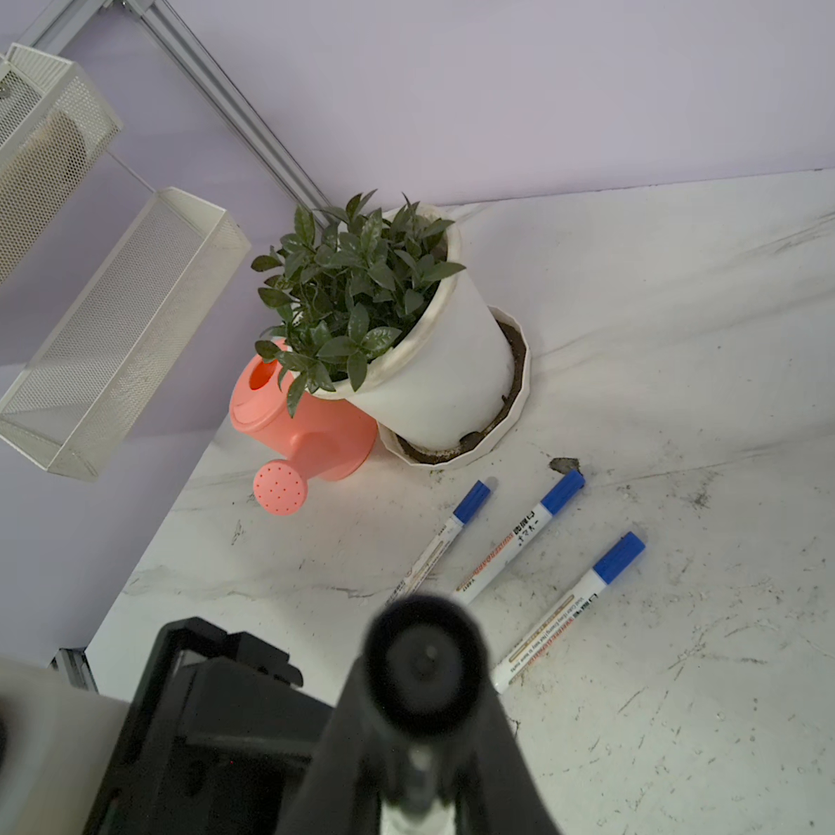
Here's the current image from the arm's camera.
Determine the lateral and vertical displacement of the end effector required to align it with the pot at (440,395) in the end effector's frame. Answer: Right 1.9 centimeters, then down 6.4 centimeters
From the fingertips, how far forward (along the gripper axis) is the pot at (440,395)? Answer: Approximately 26.9 centimeters
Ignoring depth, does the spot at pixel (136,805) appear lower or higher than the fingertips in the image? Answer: Lower
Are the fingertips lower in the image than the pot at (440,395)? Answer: Yes
